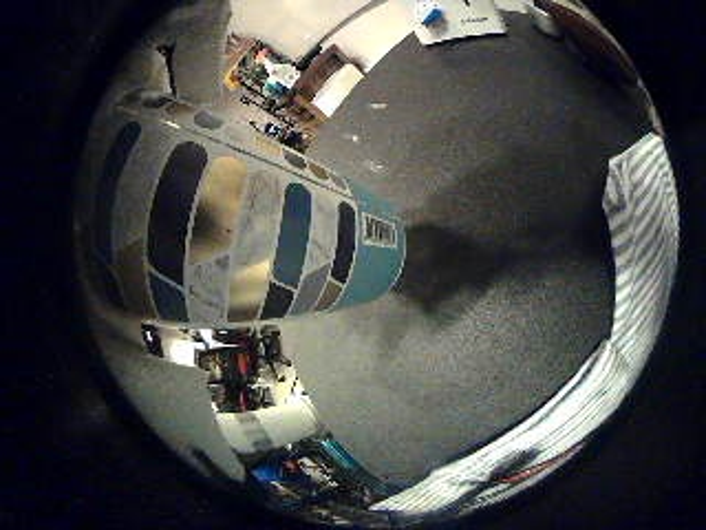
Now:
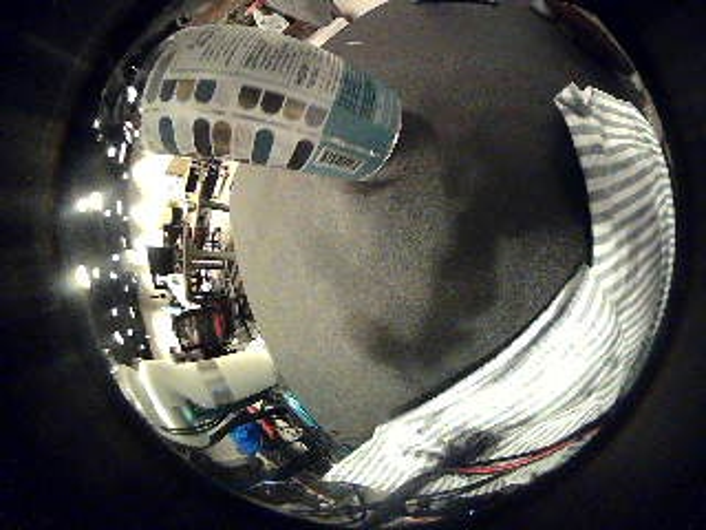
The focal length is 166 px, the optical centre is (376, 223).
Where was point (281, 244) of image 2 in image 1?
[333, 329]
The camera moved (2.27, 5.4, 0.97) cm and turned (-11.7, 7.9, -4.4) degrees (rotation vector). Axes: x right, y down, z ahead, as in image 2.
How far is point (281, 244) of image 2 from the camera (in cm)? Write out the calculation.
Same point in image 1: (333, 329)
Lens distortion: too large to triangulate
Depth by eye ≈ 15.7 cm
